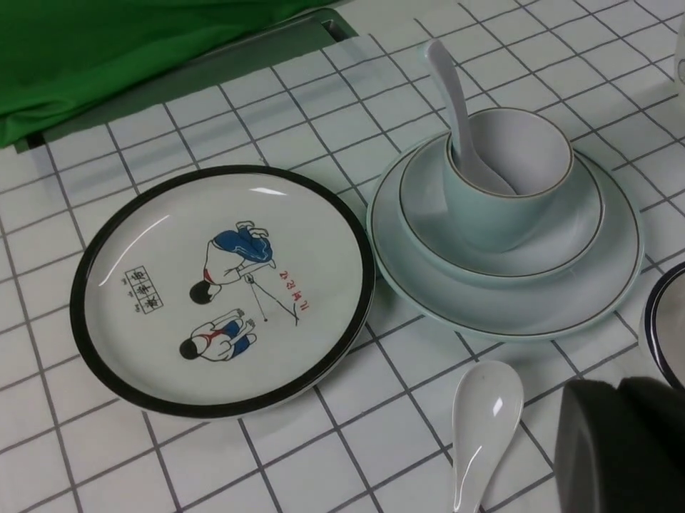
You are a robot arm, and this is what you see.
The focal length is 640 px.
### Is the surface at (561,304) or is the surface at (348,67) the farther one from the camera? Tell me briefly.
It's the surface at (348,67).

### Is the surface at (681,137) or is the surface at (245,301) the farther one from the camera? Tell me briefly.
It's the surface at (681,137).

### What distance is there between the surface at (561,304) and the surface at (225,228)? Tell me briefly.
~22.8 cm

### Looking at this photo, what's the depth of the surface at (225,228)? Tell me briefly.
I'd estimate 44.7 cm.

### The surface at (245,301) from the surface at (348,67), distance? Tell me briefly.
Looks like 24.4 cm.

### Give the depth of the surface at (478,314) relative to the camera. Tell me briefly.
Roughly 39.5 cm.

